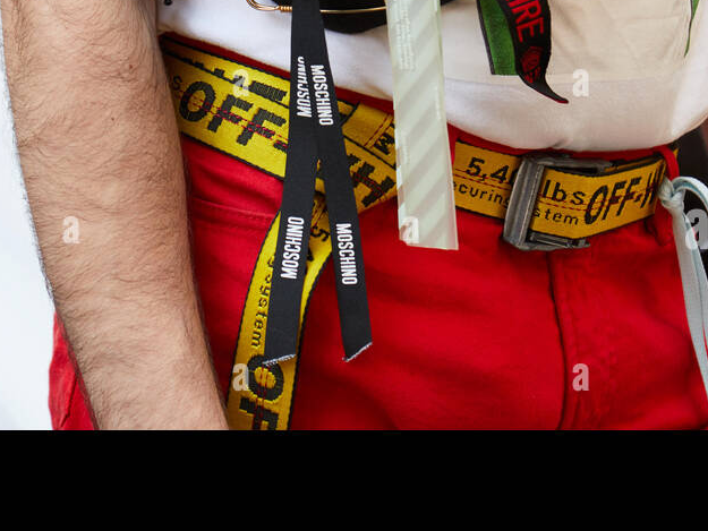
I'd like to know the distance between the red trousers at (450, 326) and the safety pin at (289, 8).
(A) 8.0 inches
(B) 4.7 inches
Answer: A
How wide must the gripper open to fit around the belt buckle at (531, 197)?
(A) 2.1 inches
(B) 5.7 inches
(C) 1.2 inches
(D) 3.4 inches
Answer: A
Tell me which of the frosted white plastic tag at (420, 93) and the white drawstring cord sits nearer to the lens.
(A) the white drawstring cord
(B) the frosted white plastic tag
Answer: B
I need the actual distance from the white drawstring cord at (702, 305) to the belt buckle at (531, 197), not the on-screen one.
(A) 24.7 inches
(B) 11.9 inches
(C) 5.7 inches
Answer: C
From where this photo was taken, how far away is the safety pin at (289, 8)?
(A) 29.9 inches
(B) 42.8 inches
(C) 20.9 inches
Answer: B
